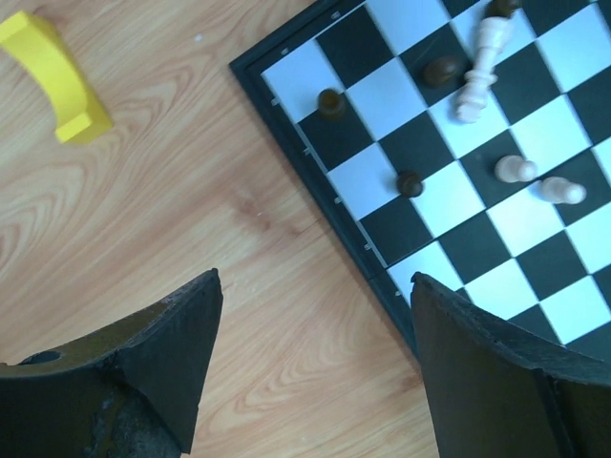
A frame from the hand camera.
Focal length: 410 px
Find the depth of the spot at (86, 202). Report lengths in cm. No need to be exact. 29 cm
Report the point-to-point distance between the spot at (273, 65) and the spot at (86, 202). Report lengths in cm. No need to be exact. 16 cm
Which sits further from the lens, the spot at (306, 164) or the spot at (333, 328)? the spot at (333, 328)
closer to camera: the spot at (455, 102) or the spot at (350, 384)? the spot at (455, 102)
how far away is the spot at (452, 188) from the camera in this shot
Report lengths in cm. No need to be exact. 25 cm
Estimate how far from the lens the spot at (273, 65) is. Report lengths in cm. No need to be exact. 25 cm
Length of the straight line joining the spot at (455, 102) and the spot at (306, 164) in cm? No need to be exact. 10 cm
